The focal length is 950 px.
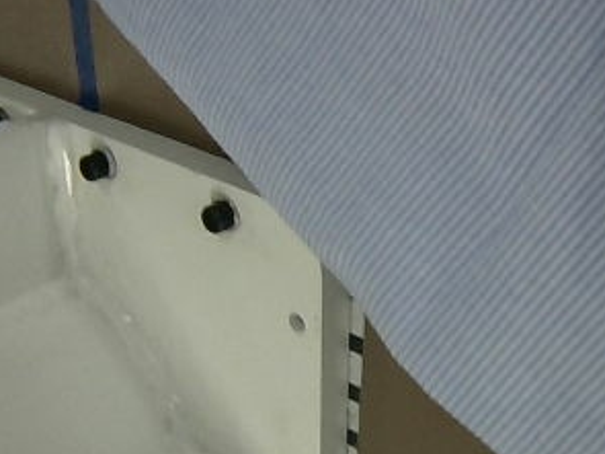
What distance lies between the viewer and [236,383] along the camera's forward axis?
34.4 cm

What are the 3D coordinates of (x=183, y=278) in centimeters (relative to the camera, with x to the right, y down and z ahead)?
(-4.1, 1.8, 34.4)

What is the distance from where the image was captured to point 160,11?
29.5cm

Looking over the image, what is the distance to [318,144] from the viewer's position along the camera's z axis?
0.270m

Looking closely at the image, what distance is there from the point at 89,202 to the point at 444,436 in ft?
0.520

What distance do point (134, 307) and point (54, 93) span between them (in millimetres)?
87

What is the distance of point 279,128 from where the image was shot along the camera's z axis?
0.276 meters

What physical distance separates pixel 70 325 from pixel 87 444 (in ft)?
0.149

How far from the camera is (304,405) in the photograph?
0.325m

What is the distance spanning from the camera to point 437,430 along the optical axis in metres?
0.303

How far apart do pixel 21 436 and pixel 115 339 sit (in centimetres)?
4.8

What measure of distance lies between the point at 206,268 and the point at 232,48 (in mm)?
87

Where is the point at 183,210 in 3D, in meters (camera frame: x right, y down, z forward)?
(-0.040, -0.006, 0.332)

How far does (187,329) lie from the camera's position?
0.353 metres

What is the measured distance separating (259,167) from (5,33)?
0.155 metres

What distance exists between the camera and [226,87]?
0.283m

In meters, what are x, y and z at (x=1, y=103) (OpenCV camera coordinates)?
(-0.112, -0.046, 0.377)

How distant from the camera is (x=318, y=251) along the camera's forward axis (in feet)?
0.926
